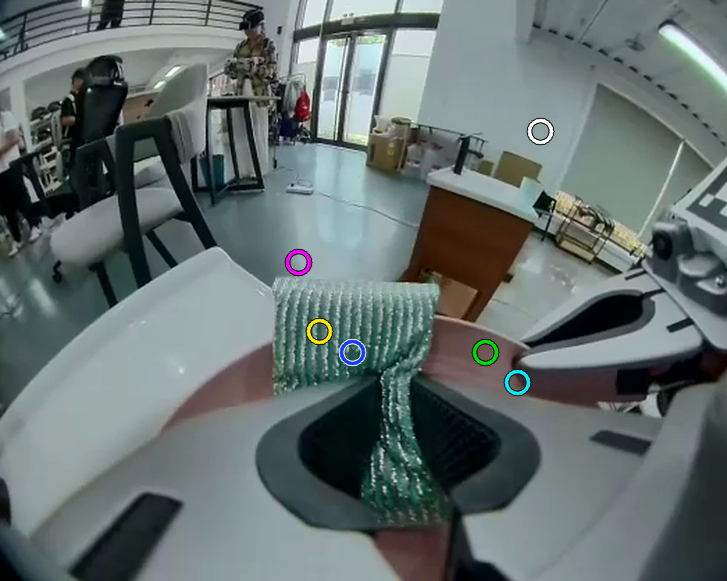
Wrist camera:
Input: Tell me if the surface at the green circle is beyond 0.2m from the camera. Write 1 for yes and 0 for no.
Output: 0
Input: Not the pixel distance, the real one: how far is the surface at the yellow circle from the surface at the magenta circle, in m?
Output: ~0.931m
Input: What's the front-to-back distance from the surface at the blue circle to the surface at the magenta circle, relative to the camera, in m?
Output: ~0.872m
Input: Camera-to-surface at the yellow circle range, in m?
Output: ~0.109m
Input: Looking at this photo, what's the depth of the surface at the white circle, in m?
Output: ~1.740m
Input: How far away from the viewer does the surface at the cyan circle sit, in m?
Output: ~0.113m
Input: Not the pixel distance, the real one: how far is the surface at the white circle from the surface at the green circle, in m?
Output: ~3.517m
